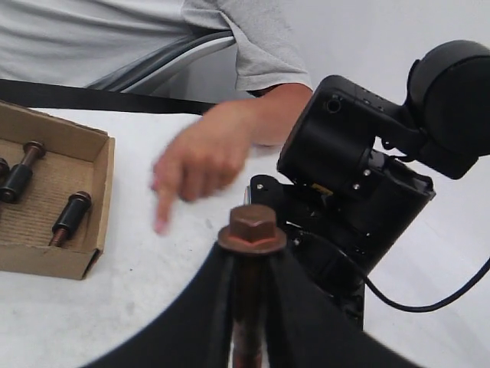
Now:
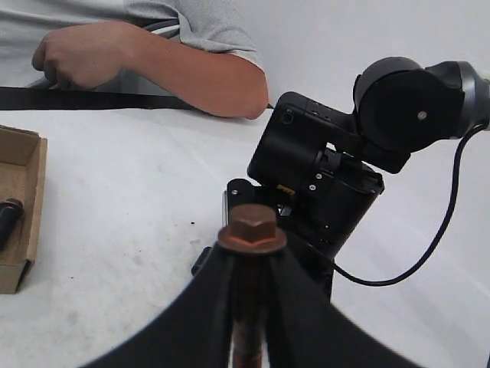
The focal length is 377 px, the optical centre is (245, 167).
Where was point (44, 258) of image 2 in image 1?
[107, 249]
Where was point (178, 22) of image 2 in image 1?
[232, 34]
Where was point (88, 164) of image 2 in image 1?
[146, 164]
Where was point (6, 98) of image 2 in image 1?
[75, 98]
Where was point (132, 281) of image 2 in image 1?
[184, 279]
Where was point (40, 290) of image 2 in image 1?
[103, 279]
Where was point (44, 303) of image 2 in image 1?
[106, 291]
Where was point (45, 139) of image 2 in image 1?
[113, 139]
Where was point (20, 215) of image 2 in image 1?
[87, 207]
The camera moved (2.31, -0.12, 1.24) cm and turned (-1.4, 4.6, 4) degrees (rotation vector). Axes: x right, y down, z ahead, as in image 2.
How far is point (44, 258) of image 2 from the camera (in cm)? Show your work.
In image 1: (107, 249)
Lens distortion: small
With the camera's turn undone = (107, 249) rotated by (1.4, -4.6, -4) degrees = (78, 253)
Parallax in x = 78 - 44 = 34 px
Pixels from centre = 78 - 245 = -167 px
Depth = (focal length * move right - pixels from centre * move ahead) / parallax = (377 * 2.31 - (-167) * 1.24) / 34 = (870.87 - (-207.08)) / 34 = 1077.95 / 34 = 31.7 cm
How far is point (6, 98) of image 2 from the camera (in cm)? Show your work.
In image 1: (75, 98)
Lens distortion: small
With the camera's turn undone = (75, 98) rotated by (1.4, -4.6, -4) degrees = (31, 99)
Parallax in x = 31 - 6 = 25 px
Pixels from centre = 31 - 245 = -214 px
Depth = (focal length * move right - pixels from centre * move ahead) / parallax = (377 * 2.31 - (-214) * 1.24) / 25 = (870.87 - (-265.36)) / 25 = 1136.23 / 25 = 45.4 cm
